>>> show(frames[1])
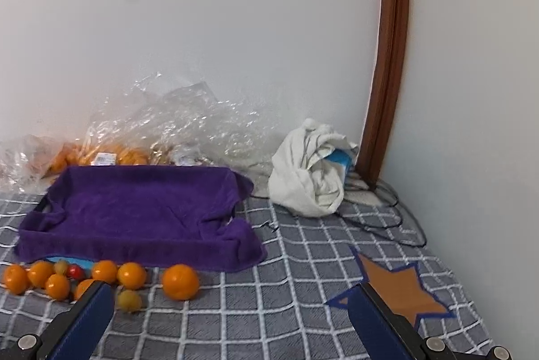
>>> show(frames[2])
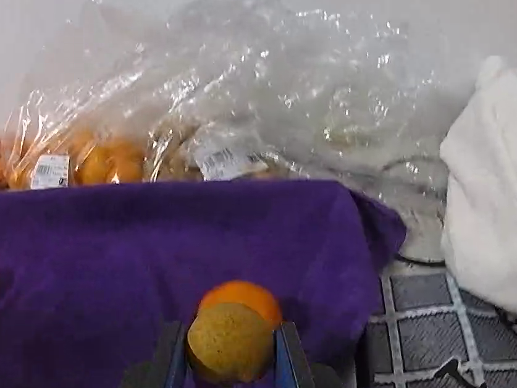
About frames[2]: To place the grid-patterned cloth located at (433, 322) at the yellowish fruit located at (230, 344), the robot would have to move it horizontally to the left in the image.
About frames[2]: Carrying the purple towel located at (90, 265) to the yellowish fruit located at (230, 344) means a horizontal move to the right in the frame.
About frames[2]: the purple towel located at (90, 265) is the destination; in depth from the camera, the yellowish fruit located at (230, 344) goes farther
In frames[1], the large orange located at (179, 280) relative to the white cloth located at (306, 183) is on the left.
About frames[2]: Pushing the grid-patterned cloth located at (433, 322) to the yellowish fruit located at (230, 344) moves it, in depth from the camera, closer
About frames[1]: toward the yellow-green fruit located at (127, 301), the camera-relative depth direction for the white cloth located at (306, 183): closer
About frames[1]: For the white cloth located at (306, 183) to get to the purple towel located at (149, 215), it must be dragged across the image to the left.
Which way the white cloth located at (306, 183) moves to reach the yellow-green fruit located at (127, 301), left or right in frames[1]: left.
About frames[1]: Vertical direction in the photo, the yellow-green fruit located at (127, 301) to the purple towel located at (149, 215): up.
